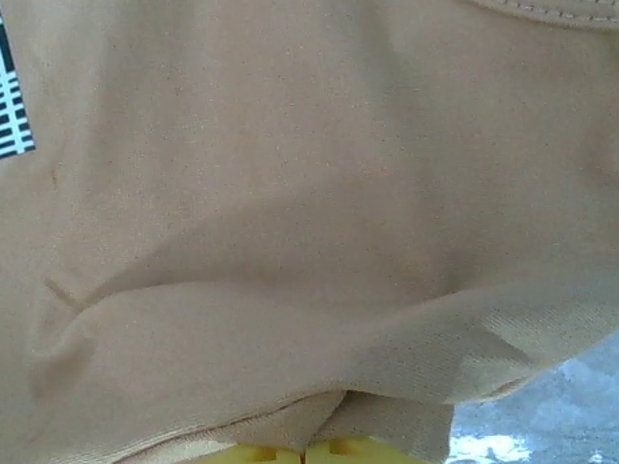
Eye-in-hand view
**Question:** Judging from the image, how far is the surface at 280,28 from the surface at 120,241? I need it in centimeters.
**Answer:** 7.3 centimeters

**Question:** camera distance: the surface at 141,233 less than the surface at 489,51?
**Answer:** No

**Question:** What distance is there between the surface at 141,233 and the surface at 489,51? I need it in centimeters.
**Answer:** 10.1 centimeters

**Question:** Tell me how far into the scene the surface at 487,331 sits, measured from the camera. I need it in centimeters.
**Answer:** 10.1 centimeters

**Question:** Say whether the surface at 468,128 is located less than 6 centimeters from the camera that shot this.
**Answer:** No

**Question:** Compute the norm of the vector from the surface at 468,128 to the surface at 487,331. I need it in centimeters.
**Answer:** 5.0 centimeters

